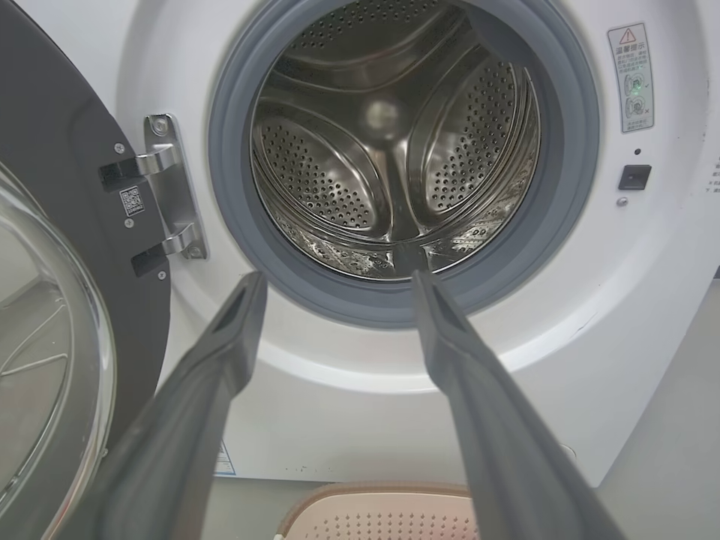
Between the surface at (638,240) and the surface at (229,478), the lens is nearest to the surface at (638,240).
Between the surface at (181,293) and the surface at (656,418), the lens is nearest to the surface at (181,293).
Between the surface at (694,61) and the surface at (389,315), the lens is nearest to the surface at (694,61).
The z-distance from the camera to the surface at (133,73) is 28.7 cm.
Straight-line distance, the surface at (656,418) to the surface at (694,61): 65.6 cm.
